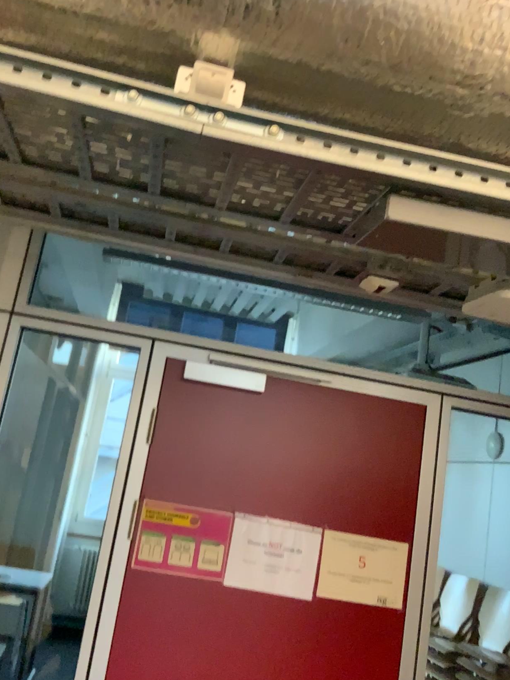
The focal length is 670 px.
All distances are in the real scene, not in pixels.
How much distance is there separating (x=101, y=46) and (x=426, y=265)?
2.79 feet

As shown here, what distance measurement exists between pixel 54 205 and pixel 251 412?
978 millimetres

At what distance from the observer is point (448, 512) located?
5012 millimetres

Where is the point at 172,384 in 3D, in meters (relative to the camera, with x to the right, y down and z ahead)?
(-0.28, 0.15, 2.26)

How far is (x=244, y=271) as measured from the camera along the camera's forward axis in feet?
6.22

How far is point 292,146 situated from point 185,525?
1.41m

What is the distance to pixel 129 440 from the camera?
2212mm

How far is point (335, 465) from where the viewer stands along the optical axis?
231cm

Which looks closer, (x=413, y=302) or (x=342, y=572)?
(x=413, y=302)

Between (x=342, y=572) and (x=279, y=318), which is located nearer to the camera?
(x=342, y=572)

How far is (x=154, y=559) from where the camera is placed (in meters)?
2.16

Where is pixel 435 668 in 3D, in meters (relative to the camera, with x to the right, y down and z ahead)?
(1.10, 2.00, 4.15)

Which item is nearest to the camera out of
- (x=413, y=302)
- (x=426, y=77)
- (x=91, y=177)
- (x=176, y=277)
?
(x=426, y=77)

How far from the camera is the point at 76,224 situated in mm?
1797

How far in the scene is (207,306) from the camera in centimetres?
344

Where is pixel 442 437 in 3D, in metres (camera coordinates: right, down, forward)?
(0.66, 0.34, 2.40)

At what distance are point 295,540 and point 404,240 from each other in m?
1.27

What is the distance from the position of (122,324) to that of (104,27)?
1.33 meters

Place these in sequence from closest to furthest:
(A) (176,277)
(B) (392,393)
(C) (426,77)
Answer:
(C) (426,77)
(B) (392,393)
(A) (176,277)

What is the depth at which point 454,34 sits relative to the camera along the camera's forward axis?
1180 millimetres

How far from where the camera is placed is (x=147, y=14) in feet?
3.79

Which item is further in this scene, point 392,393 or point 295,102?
point 392,393

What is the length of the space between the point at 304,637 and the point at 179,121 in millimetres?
1727
